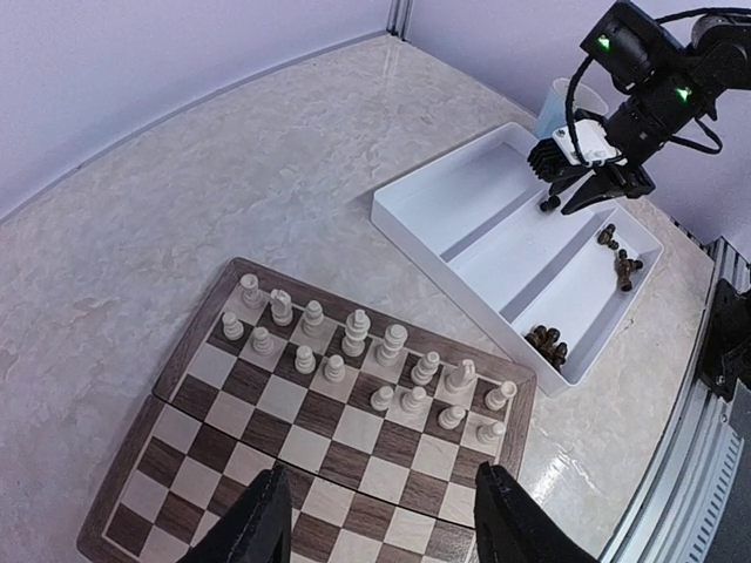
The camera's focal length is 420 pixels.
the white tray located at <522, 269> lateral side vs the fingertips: right
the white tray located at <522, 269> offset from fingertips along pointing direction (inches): 12.7
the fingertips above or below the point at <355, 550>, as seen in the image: above
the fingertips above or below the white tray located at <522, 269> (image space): below
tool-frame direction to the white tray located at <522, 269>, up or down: down
